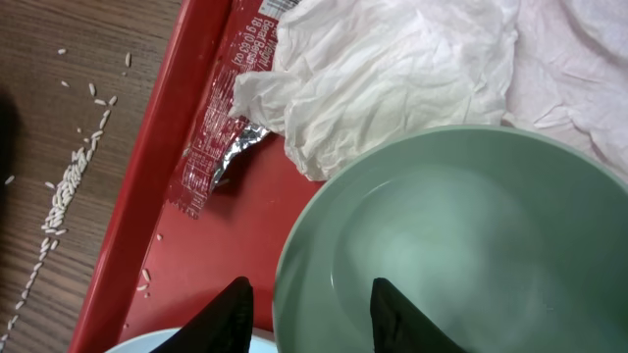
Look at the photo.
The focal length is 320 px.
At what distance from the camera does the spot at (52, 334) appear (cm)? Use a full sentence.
The z-distance from the camera to the spot at (52, 334) is 18cm.
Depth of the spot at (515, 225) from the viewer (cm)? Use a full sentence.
The range from the camera to the spot at (515, 225) is 11cm.
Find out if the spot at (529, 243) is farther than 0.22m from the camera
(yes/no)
no
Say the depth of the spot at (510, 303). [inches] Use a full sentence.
The spot at (510, 303) is at a depth of 5in.
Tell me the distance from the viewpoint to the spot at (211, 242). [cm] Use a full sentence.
Along the camera's viewing axis, the spot at (211, 242) is 16cm out.
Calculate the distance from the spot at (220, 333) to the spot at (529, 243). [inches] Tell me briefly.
Straight-line distance, the spot at (220, 333) to the spot at (529, 243): 4in.
